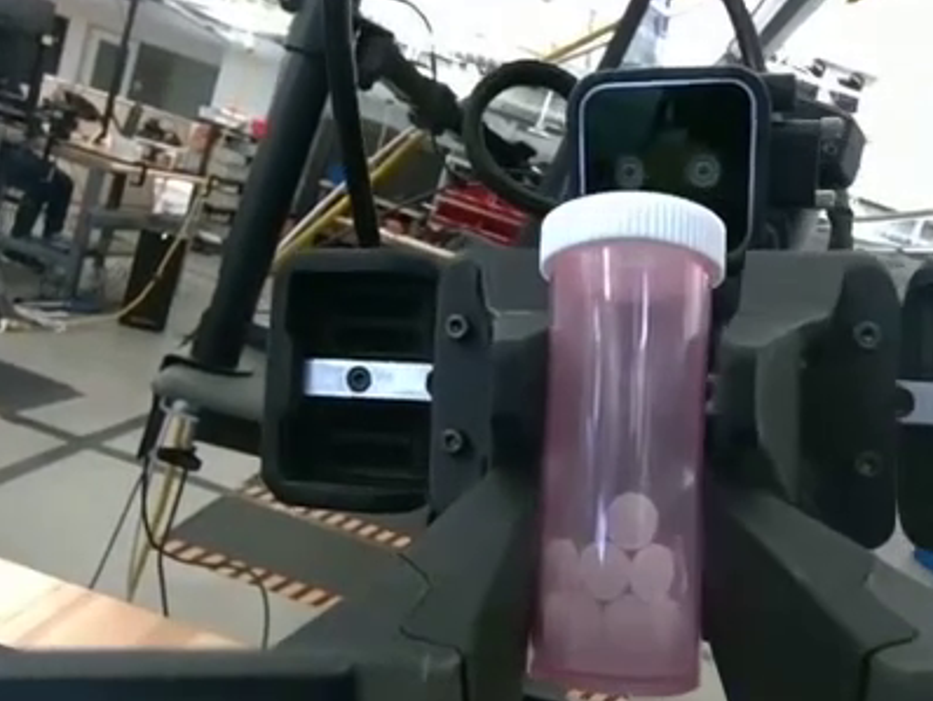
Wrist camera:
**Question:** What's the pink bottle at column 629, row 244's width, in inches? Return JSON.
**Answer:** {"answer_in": 0.8}

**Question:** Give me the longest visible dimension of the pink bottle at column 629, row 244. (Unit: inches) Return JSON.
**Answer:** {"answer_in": 2.4}

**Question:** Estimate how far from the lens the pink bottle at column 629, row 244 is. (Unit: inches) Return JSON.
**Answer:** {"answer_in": 3.8}

